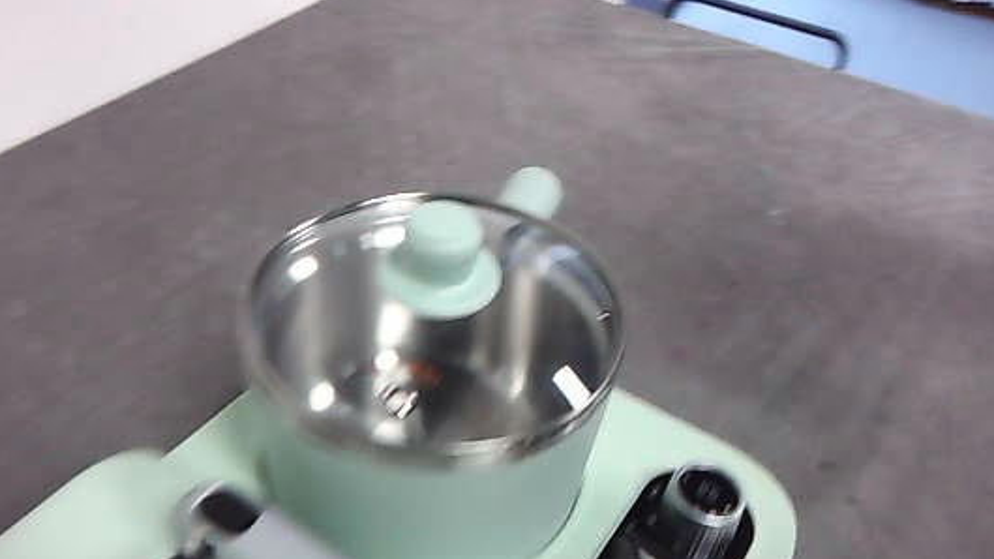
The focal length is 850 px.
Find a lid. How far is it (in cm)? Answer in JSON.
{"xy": [436, 286], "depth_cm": 34.1}
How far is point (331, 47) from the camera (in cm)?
83.8
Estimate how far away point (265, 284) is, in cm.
36.5
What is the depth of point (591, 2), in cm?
93.2
